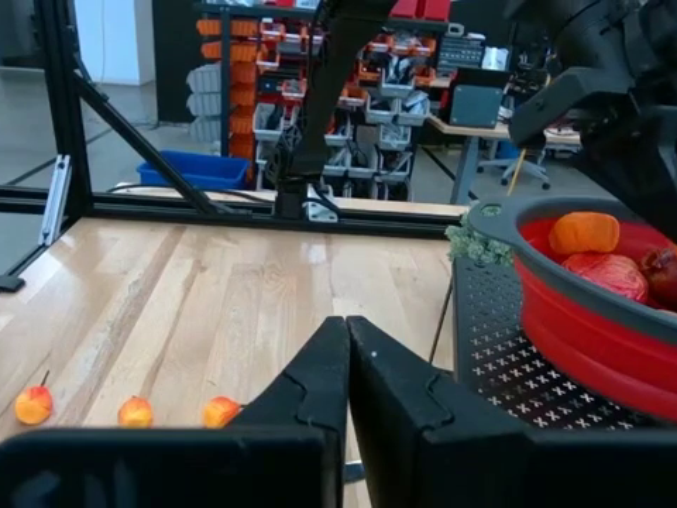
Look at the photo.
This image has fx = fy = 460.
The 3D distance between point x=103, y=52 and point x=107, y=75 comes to 0.235 m.
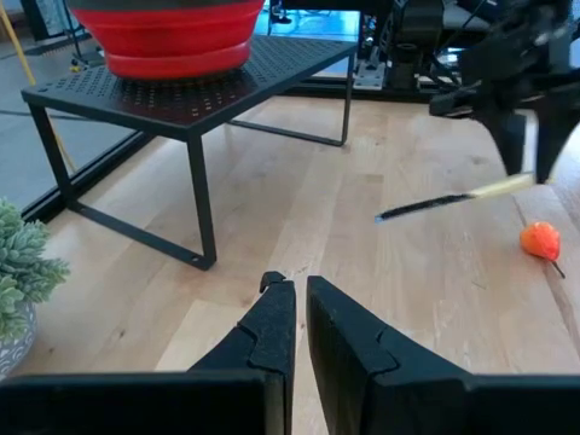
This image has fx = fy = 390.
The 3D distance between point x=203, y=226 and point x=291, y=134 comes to 0.317 m.
